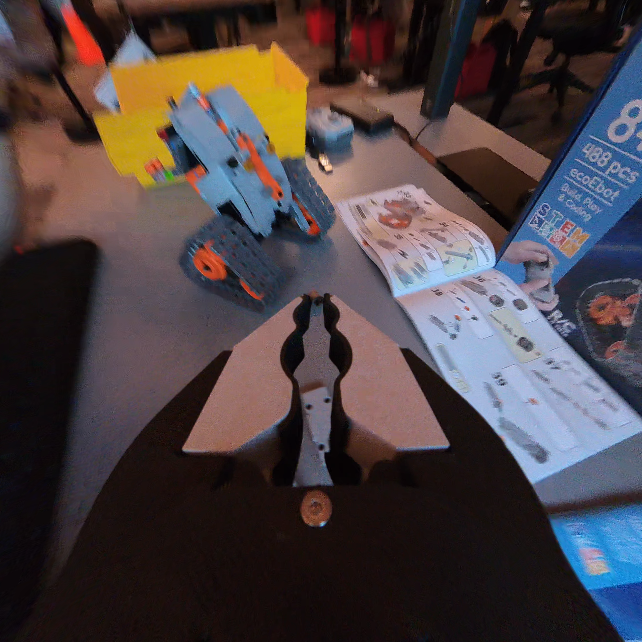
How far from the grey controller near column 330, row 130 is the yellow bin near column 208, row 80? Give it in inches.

roughly 10.0 in

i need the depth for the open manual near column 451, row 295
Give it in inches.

I'd say 11.0 in.

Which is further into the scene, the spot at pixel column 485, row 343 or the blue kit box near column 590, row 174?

The spot at pixel column 485, row 343, I'd say.

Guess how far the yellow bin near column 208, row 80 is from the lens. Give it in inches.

Around 19.2 in.

